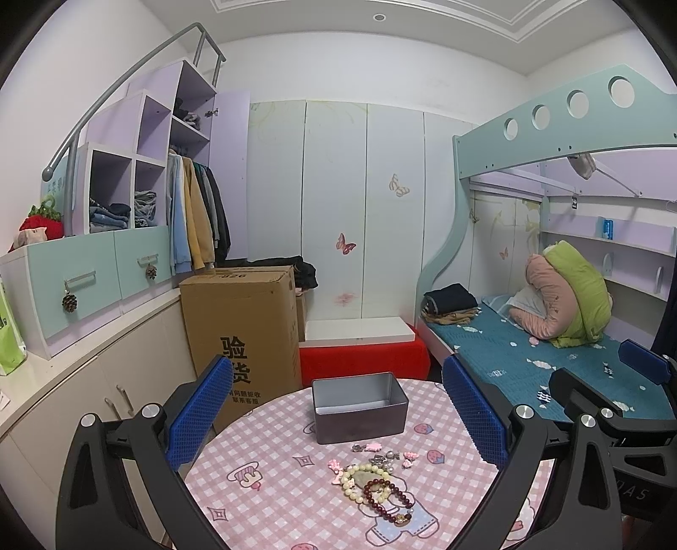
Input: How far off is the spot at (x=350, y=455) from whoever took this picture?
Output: about 33.1 cm
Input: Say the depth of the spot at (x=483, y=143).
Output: about 119.5 cm
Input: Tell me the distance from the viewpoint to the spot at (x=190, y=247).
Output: about 103.7 cm
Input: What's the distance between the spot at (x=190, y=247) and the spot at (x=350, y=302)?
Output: about 107.0 cm
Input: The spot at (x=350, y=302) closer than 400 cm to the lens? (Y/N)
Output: Y
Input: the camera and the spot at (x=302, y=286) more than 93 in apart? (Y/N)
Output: N
